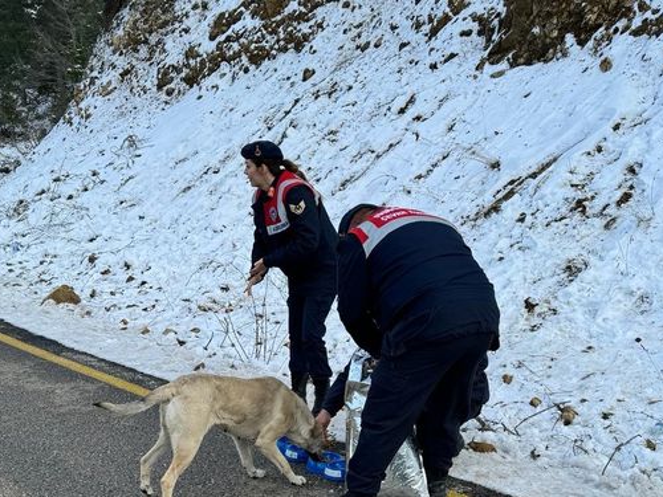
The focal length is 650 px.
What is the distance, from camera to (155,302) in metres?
8.72

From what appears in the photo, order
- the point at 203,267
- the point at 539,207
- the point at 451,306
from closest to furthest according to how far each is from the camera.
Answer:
1. the point at 451,306
2. the point at 539,207
3. the point at 203,267

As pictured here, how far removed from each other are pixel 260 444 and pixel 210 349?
295 centimetres

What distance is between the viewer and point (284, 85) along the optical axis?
14.2 metres

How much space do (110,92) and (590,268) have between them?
17.1 metres

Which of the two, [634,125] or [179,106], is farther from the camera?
[179,106]

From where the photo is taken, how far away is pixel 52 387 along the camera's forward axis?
559cm

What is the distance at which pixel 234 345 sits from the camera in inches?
270

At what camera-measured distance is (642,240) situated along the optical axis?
247 inches

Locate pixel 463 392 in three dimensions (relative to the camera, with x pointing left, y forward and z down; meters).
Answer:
(-0.65, 3.27, 0.72)

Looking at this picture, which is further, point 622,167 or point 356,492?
point 622,167

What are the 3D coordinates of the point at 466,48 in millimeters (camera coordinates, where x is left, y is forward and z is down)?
(-2187, 10772, -3265)

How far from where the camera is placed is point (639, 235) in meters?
6.33

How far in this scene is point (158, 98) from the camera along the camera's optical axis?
17818 millimetres

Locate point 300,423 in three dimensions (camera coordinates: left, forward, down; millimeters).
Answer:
(206, 4269, 1146)

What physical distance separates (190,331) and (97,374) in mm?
1661

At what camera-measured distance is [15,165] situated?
30.7m

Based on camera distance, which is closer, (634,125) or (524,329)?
(524,329)

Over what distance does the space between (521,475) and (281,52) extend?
1275 centimetres

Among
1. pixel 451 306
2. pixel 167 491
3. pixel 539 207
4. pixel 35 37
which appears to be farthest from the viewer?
pixel 35 37

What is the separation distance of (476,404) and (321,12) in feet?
42.1

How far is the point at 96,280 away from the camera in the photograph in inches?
392

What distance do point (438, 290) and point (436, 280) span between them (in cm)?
5
